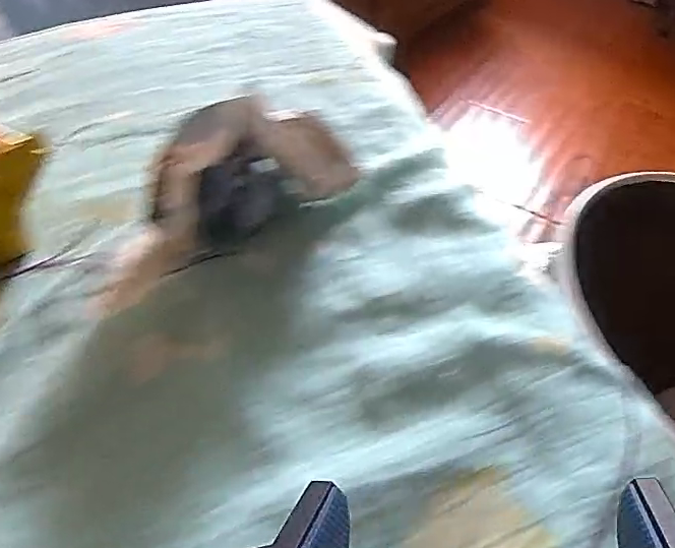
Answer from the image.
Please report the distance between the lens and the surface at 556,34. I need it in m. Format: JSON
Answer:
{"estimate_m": 1.620}
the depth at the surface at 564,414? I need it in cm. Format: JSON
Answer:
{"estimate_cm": 16.2}
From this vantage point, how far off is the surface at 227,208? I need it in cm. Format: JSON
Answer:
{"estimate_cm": 19.2}
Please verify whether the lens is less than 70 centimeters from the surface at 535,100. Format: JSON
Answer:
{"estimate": false}
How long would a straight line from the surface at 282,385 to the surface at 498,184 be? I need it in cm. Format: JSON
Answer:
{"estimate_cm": 96.2}
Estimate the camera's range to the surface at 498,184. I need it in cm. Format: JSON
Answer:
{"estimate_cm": 107.0}
